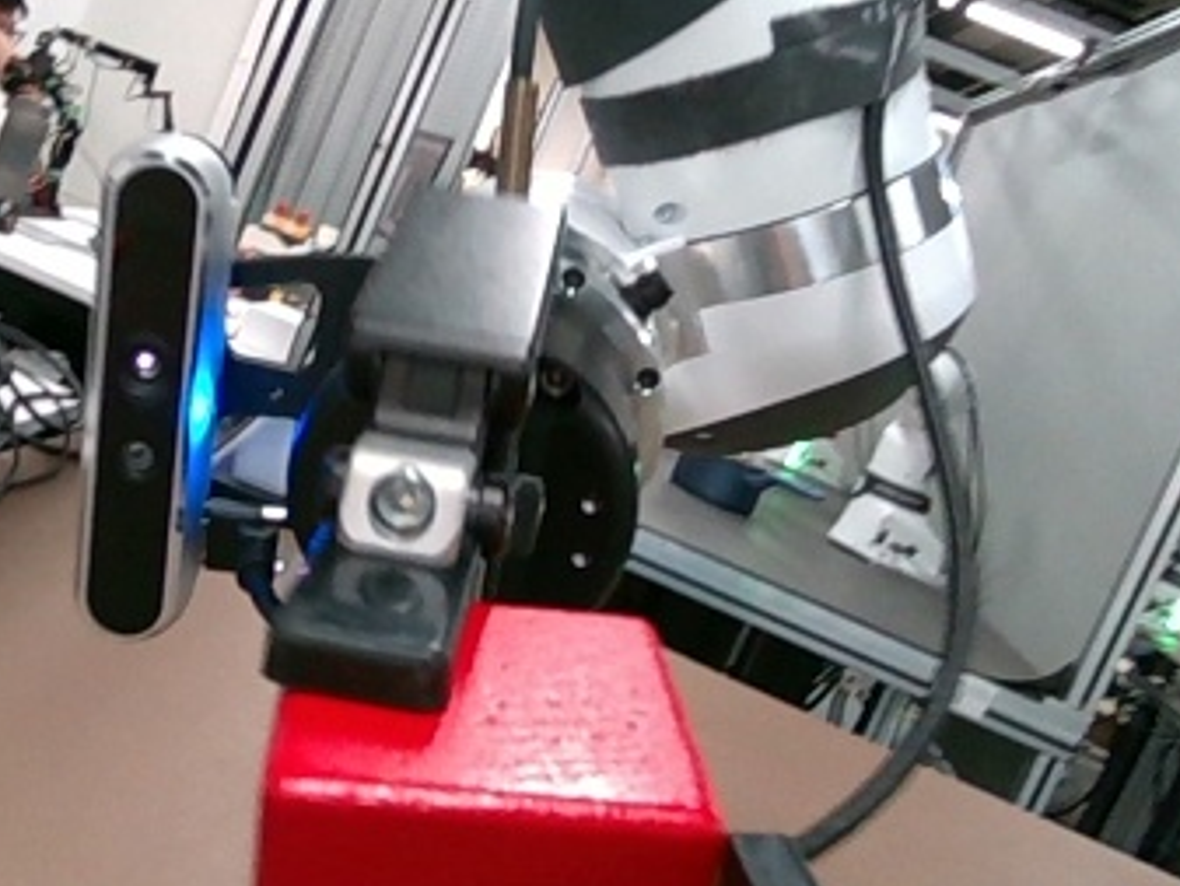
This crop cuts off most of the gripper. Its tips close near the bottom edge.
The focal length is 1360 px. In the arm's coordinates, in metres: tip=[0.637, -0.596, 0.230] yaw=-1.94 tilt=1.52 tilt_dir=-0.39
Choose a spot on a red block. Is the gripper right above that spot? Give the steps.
Red block: at (488, 873)
Going straight down, the gripper lands at: (318, 857)
Error right in the image ≈ 0.017 m
Error up in the image ≈ -0.010 m
Image right, in the arm's axes = (cos(yaw), sin(yaw)) = (cos(-1.94), sin(-1.94)) = (-0.361, -0.933)
Image up, in the arm's axes = (-sin(yaw), cos(yaw)) = (0.933, -0.361)
Move = error right · image right + error up · image up = 0.017 · (-0.361, -0.933) + (-0.010) · (0.933, -0.361) = (-0.015, -0.012) m
New position = tip + move = (0.637, -0.596) + (-0.015, -0.012) = (0.622, -0.608) m
Distance to move = √((-0.015)² + (-0.012)²) = 0.019 m
Lined up (within 0.02 m)? 0.019 < 0.02, so yes
